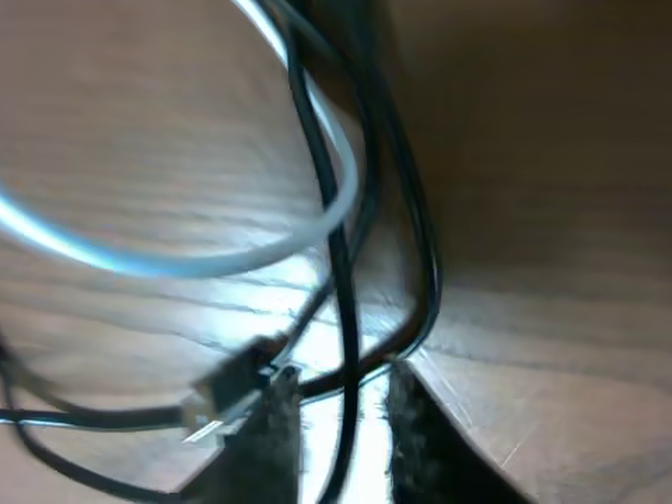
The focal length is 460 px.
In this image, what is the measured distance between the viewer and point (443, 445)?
0.215 feet

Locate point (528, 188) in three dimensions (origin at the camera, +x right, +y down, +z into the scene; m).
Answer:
(0.043, -0.014, 0.102)

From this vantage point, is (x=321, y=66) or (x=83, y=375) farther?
(x=83, y=375)

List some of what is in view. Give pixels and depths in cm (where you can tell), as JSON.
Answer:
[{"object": "black cable", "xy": [346, 304]}, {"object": "white cable", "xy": [156, 258]}, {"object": "small plug", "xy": [233, 385], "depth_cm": 12.1}]

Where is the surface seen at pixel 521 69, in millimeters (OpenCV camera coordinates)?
(39, -39, 96)

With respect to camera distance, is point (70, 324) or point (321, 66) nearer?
point (321, 66)

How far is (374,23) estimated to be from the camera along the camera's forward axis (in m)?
0.097

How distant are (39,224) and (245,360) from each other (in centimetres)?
6.8

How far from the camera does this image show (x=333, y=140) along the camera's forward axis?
0.347ft

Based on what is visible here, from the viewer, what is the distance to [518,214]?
0.342 feet

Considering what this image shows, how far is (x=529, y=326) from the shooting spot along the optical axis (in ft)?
0.365

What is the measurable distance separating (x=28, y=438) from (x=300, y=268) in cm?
11.3

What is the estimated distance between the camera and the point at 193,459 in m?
0.140

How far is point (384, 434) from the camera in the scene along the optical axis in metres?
0.127

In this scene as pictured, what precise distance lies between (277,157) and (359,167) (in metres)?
0.020

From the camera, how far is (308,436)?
0.130 m

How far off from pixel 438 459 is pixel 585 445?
0.259 ft
